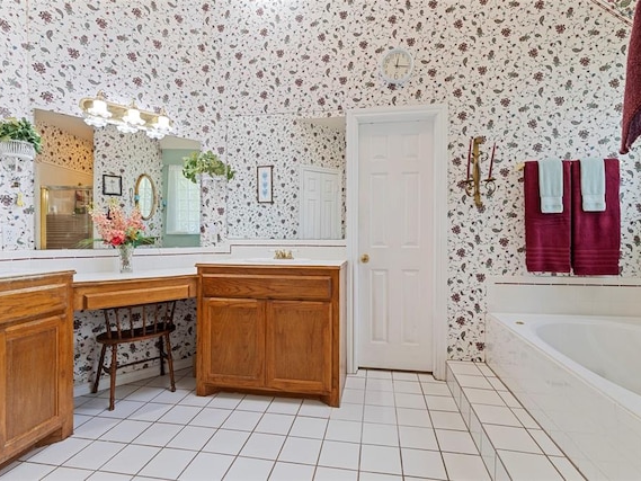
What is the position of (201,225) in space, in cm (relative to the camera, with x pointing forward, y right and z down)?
(287, -100, -12)

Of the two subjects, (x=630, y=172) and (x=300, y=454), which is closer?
(x=300, y=454)

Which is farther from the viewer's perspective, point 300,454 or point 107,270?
point 107,270

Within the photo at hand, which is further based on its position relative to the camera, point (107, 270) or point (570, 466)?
point (107, 270)

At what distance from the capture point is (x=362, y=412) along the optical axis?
215cm

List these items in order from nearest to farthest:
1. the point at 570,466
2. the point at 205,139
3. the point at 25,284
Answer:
the point at 570,466 → the point at 25,284 → the point at 205,139

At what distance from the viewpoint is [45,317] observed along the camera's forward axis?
176 centimetres

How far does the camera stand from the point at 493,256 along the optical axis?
8.38 ft

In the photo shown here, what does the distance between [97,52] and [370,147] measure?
2077 millimetres

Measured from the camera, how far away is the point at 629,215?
2.36 metres

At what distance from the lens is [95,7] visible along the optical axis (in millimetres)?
2382

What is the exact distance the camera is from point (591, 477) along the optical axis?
1308mm

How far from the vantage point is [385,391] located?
2.43 meters

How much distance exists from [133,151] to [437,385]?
2.86 metres

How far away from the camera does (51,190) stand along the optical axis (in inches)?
88.5

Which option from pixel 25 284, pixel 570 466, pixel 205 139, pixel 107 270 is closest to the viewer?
pixel 570 466

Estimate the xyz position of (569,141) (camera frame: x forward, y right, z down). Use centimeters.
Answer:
(244, 176, -70)

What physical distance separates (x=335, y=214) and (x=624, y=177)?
203cm

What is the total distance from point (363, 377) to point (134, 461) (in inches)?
62.3

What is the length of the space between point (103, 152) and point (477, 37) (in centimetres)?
285

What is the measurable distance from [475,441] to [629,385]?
974 mm

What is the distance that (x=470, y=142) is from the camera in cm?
257

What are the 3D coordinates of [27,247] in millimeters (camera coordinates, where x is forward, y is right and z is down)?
(2148, -1829, 43)
